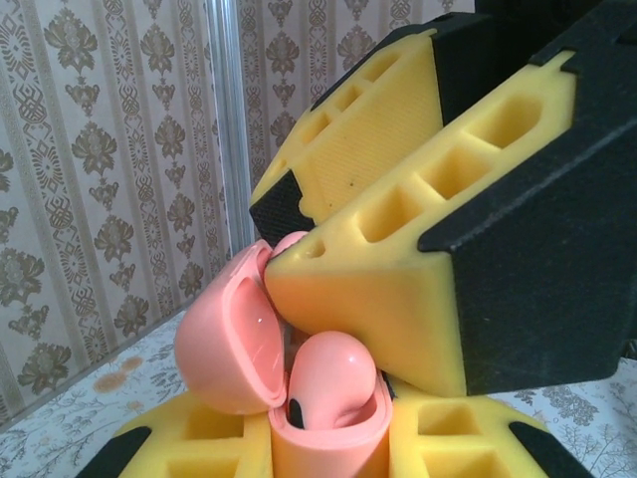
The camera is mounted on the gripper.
true distance the point at (506, 359) to the pink plastic clamshell charging case at (224, 340): 5cm
true distance the point at (245, 316) to the point at (14, 278): 55cm
true distance the point at (300, 128) to the point at (270, 292): 6cm
true distance the point at (48, 21) to the point at (489, 188): 60cm
farther one between the pink plastic clamshell charging case at (224, 340) and the point at (14, 278): the point at (14, 278)
closer: the point at (48, 21) or the point at (300, 128): the point at (300, 128)
the point at (245, 316) depth value: 6cm
